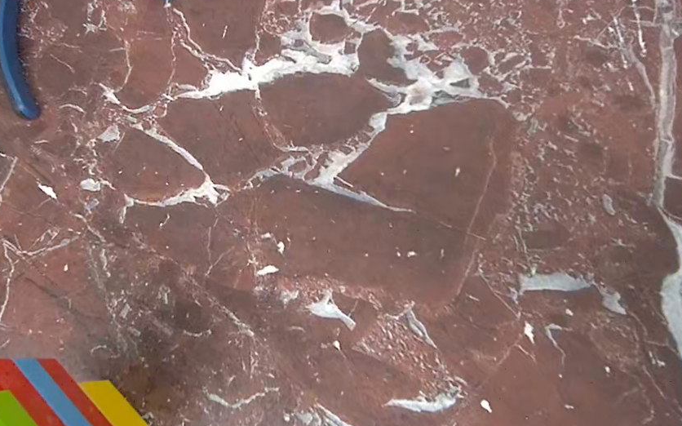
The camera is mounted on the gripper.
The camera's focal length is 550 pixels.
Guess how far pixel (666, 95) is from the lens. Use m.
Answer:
0.331 metres
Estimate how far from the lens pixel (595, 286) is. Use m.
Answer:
0.308 metres
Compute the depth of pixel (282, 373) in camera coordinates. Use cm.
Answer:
29.5 centimetres
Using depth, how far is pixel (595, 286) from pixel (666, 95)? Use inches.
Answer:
4.3 inches
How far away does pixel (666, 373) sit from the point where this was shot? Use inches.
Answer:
11.8 inches
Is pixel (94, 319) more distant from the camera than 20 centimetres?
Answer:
yes
